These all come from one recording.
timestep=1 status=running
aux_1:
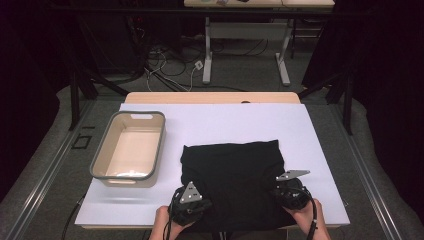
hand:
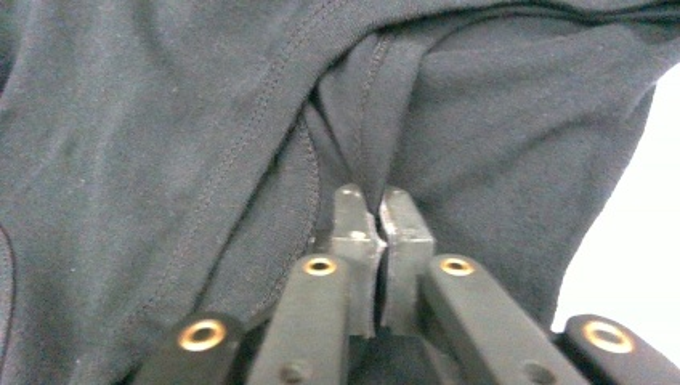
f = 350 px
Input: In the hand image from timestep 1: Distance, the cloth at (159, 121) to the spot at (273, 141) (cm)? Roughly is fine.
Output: They're about 5 cm apart.
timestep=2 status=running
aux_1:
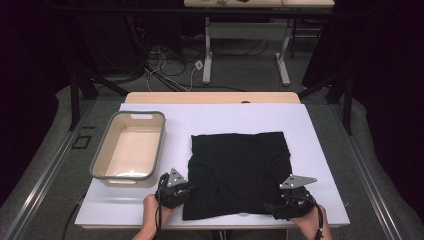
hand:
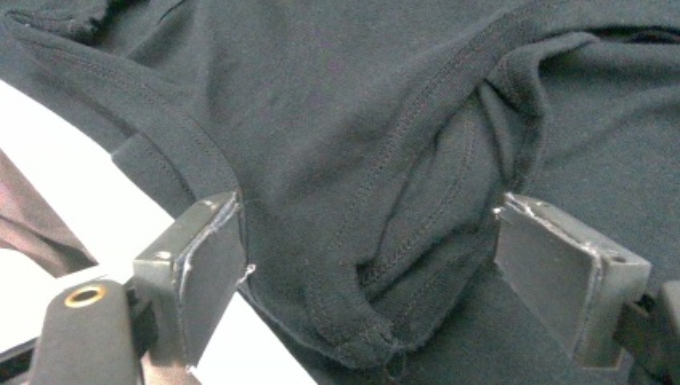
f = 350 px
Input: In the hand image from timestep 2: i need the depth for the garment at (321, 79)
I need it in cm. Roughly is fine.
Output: I'd say 17 cm.
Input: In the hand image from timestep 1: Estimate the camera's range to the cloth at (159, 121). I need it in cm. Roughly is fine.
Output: Roughly 13 cm from the viewpoint.
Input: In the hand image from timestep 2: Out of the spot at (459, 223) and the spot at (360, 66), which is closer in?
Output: It looks like the spot at (459, 223) is nearer.
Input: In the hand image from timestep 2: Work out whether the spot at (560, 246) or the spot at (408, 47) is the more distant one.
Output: The spot at (408, 47) is deeper.
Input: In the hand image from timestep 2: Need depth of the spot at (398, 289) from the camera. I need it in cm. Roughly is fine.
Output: About 13 cm from the camera.
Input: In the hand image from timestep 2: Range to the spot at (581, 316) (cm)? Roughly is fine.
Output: I'd say 7 cm.
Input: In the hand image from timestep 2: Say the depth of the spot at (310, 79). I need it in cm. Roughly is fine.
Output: It's roughly 17 cm from the lens.
